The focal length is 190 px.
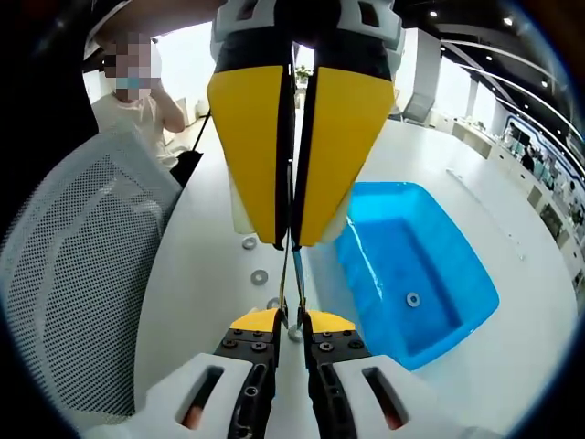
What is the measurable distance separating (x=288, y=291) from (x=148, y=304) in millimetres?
139

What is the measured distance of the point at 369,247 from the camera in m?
0.191

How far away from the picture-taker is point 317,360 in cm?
6.1

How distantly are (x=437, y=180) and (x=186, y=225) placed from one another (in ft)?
1.480

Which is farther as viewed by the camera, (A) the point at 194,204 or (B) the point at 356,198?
(A) the point at 194,204

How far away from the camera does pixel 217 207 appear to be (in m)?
0.239

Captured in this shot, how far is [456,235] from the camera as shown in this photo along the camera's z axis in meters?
0.140

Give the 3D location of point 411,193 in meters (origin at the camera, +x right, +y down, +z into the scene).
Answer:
(0.138, -0.036, 0.196)

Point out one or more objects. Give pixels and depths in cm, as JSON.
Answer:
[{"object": "blue rectangular container", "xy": [403, 257], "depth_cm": 18.1}]

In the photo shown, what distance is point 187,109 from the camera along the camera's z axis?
9.765 feet

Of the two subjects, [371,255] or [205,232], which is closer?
[371,255]

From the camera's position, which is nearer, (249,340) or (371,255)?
(249,340)

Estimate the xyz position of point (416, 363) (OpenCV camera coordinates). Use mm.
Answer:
(66, 76, 68)

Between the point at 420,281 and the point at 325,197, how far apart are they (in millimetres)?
175

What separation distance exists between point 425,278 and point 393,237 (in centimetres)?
6.1

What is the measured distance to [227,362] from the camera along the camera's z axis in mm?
52

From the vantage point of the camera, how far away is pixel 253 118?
0.040 metres

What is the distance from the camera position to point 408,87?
2.658 metres
